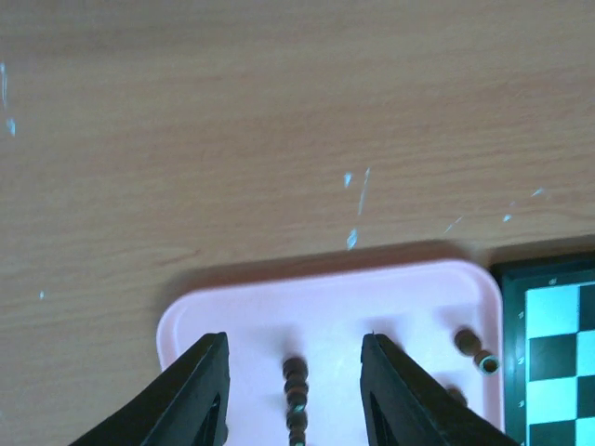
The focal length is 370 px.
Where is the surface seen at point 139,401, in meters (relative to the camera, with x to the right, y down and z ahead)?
(-0.025, 0.029, 0.059)

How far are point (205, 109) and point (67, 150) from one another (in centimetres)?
9.0

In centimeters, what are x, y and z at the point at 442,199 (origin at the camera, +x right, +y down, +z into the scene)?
(9.4, -1.6, 23.0)

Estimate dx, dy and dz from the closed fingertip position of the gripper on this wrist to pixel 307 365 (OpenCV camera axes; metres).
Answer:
(0.008, 0.061, 0.151)

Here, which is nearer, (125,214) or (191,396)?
(191,396)

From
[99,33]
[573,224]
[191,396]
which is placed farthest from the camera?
[573,224]

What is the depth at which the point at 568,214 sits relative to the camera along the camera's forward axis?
0.763 feet

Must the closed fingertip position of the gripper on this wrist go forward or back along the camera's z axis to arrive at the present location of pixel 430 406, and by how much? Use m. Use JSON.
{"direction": "back", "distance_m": 0.037}

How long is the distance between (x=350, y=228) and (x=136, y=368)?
17.4 cm

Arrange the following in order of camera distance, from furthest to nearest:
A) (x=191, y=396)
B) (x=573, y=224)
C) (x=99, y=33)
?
(x=573, y=224) > (x=99, y=33) > (x=191, y=396)

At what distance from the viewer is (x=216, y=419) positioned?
0.280 feet

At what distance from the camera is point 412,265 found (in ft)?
0.740

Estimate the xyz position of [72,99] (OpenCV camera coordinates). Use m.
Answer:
(-0.133, -0.075, 0.216)

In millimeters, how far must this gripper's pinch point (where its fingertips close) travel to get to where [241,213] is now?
145

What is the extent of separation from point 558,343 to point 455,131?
0.497ft

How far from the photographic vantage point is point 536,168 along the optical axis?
227mm

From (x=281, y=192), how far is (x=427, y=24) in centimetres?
13.1

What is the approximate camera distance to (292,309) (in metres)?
0.239

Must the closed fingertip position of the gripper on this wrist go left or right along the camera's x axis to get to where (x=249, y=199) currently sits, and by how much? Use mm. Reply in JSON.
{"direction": "left", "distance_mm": 29}

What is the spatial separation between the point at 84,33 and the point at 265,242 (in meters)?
0.163

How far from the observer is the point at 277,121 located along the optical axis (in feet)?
0.722

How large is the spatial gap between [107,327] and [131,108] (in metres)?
0.144

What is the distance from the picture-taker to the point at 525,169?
0.227m

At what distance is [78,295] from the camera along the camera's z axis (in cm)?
23.8

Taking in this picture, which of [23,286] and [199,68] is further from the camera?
[23,286]

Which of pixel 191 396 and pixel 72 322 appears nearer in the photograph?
pixel 191 396

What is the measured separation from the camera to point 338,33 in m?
0.211
